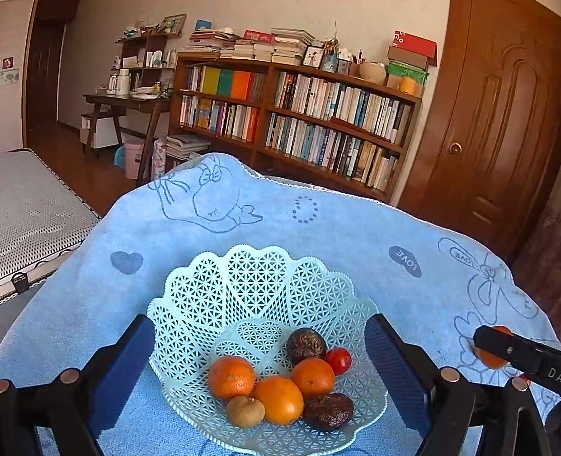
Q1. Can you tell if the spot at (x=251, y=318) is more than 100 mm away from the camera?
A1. Yes.

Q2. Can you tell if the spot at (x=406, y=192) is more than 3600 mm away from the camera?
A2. No.

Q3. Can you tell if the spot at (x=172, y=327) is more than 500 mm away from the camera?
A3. No.

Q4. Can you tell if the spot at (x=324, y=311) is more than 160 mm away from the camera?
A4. Yes.

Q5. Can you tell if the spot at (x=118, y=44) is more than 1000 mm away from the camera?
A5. Yes.

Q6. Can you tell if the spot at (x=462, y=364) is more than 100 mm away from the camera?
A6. Yes.

